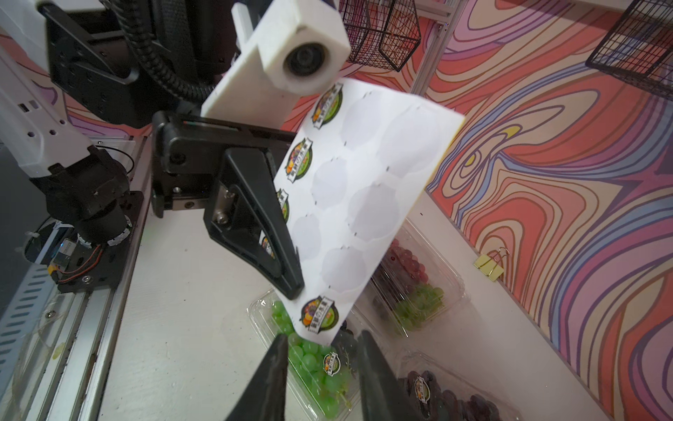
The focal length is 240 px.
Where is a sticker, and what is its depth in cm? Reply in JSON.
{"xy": [319, 312], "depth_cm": 12.1}
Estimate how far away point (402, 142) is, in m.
0.09
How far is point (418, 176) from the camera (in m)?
0.09
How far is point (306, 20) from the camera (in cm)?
9.6
